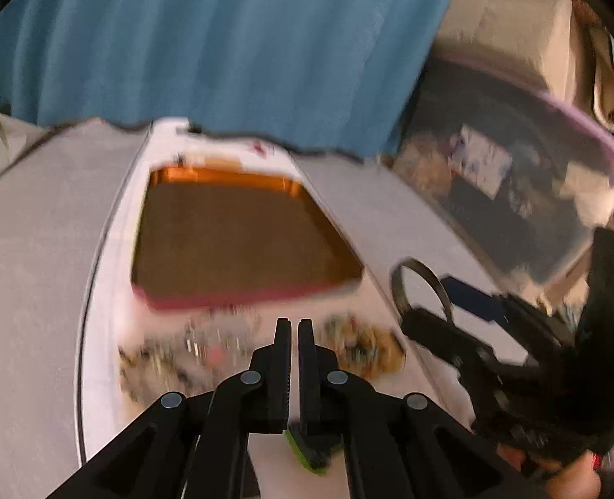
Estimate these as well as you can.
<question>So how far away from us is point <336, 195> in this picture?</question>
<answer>about 48.2 centimetres</answer>
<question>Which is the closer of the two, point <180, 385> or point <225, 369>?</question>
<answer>point <180, 385></answer>
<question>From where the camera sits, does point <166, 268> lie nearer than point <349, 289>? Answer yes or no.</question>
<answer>yes</answer>
